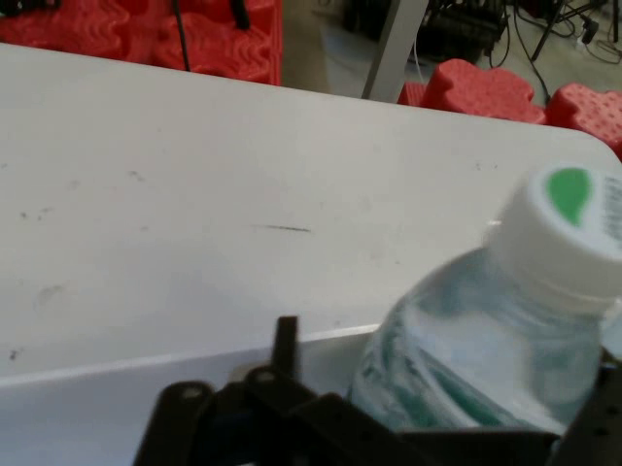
From the camera's point of view, which is nearer: the bottle at (486, 360) or the point at (75, 206)?
The bottle at (486, 360).
Find the distance between the point at (133, 434) and the bottle at (486, 360). In cm, please.
14.4 centimetres.
Compare the point at (565, 143) with the point at (72, 114): which one is closer to the camera?
The point at (72, 114).
What is the distance between the camera and the point at (393, 372)? In cm, please.
16.5 centimetres.
Find the depth of the point at (508, 308). In cm, please.
14.0 centimetres.
